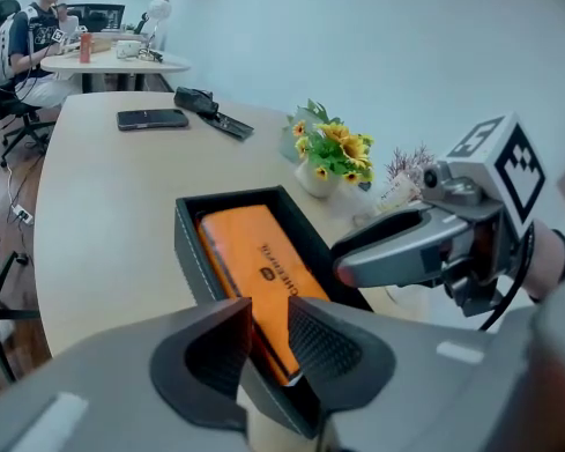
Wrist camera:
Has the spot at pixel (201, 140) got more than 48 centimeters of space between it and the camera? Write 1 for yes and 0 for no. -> 0
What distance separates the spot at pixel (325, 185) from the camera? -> Roughly 40.6 centimeters.
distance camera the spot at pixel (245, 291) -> I'd say 11.8 centimeters.
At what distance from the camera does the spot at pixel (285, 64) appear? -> Approximately 88.3 centimeters.
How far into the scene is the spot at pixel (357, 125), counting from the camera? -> I'd say 79.9 centimeters.
